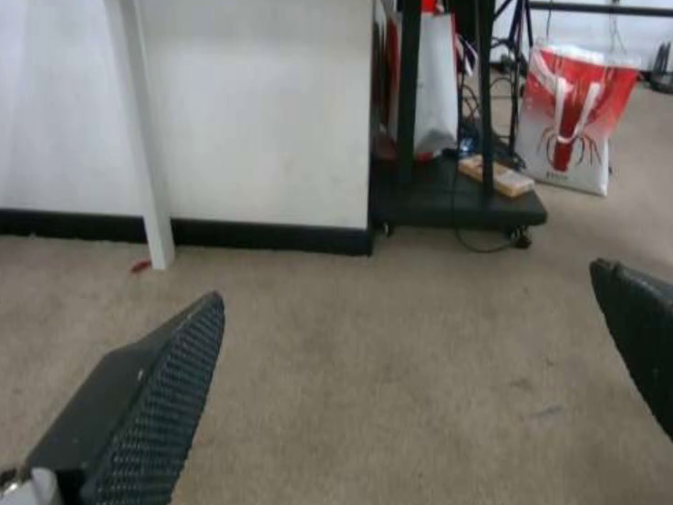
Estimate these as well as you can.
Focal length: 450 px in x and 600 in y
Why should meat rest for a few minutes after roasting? Resting helps the meat keep more of its juices when it is cut.
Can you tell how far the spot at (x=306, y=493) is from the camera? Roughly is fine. ~55 cm
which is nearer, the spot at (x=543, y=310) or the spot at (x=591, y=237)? the spot at (x=543, y=310)
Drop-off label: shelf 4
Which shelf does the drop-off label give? Shelf 4.
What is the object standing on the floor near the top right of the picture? It is a red and white bag with a lobster-like picture on it.
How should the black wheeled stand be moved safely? Check that its cables are free, then roll it slowly while holding its frame.
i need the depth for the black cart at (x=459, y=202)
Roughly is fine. ~102 cm
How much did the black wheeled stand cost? I can't tell its price from the photo.
